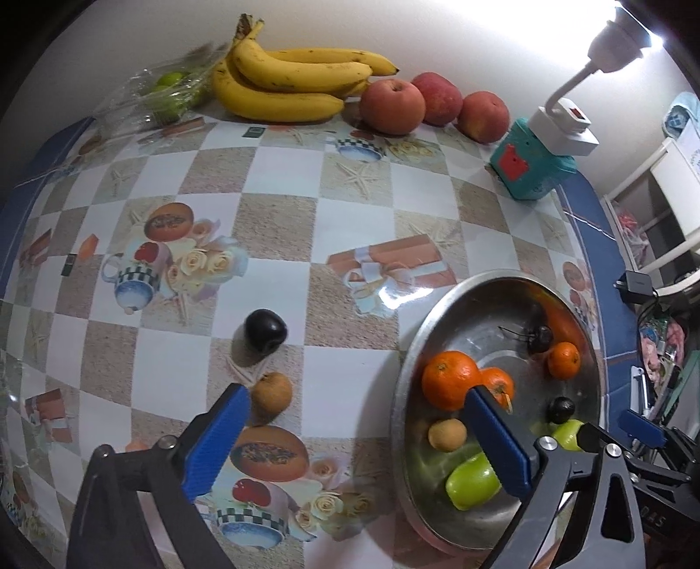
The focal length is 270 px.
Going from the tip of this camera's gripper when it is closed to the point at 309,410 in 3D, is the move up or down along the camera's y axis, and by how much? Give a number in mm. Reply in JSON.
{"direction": "down", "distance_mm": 33}

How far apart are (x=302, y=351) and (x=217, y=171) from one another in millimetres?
185

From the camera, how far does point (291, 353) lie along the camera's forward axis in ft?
0.578

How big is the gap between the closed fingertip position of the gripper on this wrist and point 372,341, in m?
0.061

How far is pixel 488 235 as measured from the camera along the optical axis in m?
0.238

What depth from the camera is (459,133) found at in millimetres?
298

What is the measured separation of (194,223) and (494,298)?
0.258 m

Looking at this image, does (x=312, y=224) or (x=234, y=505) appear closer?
(x=234, y=505)

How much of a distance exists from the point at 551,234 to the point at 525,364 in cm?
18.6

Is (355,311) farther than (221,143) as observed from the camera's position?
No

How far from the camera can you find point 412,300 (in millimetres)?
203

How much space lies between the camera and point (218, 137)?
219 millimetres

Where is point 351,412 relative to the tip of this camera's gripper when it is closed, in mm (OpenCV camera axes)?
(-2, 35, 41)

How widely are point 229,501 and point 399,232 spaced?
248mm

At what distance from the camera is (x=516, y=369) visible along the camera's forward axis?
0.204m

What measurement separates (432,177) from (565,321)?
0.199 metres

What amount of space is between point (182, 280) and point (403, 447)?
0.631 ft

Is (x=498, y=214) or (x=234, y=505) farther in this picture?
(x=498, y=214)

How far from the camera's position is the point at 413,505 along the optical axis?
0.418ft

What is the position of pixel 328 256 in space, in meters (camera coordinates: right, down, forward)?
(-0.020, -0.039, 0.201)

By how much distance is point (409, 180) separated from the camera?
0.240m

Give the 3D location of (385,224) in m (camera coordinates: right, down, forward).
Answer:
(0.026, -0.070, 0.219)

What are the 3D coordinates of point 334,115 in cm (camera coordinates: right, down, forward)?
(-2.3, -21.2, 24.0)

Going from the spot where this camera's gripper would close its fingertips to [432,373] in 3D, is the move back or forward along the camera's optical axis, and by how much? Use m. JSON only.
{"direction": "forward", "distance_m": 0.033}

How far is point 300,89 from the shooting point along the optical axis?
210mm
